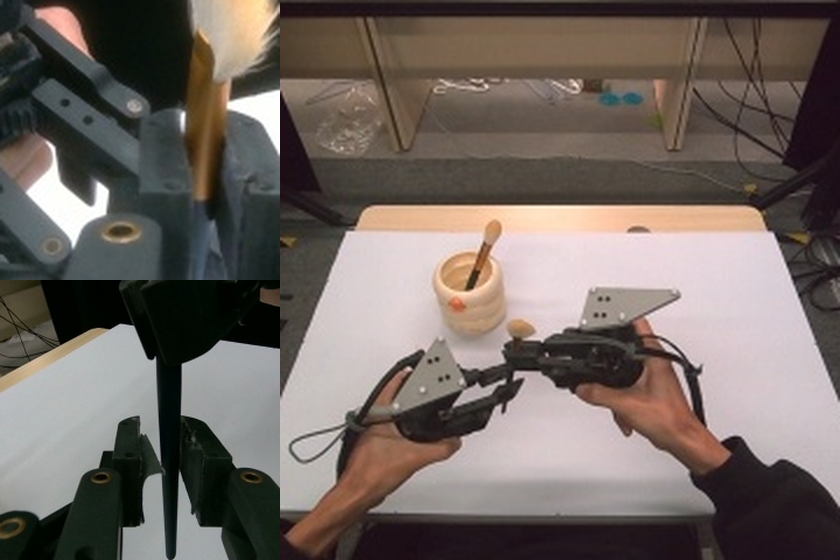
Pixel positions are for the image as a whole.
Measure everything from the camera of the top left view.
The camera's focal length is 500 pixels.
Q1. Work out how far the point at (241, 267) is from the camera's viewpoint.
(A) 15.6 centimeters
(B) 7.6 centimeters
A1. (B) 7.6 centimeters

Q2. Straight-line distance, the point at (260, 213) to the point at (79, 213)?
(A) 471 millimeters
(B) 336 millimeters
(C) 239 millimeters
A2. (B) 336 millimeters

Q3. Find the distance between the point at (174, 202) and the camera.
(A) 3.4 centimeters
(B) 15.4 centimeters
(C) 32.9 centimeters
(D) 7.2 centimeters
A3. (D) 7.2 centimeters

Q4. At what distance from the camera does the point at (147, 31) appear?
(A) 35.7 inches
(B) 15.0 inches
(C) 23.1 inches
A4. (A) 35.7 inches

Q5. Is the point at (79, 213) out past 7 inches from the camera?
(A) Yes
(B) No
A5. (A) Yes

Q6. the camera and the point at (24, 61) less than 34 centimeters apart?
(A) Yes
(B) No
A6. (A) Yes

